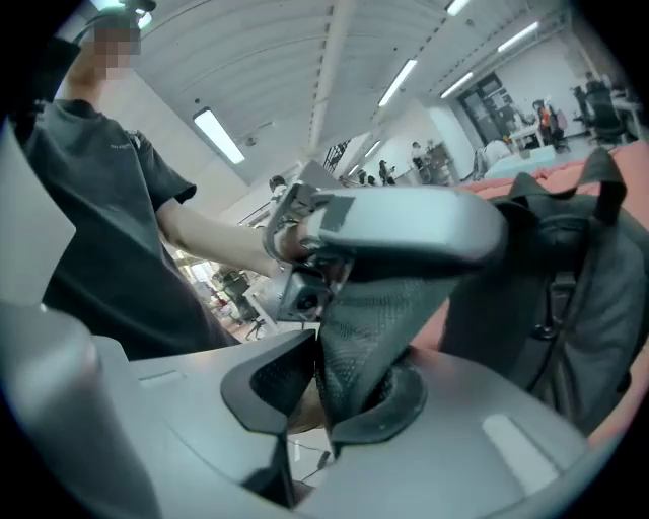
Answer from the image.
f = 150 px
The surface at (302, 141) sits 123 inches from the camera.
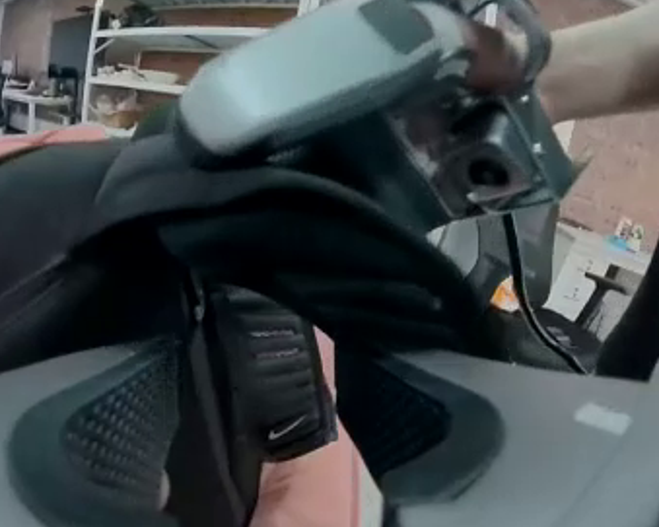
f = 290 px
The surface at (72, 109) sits 87 inches from the camera.
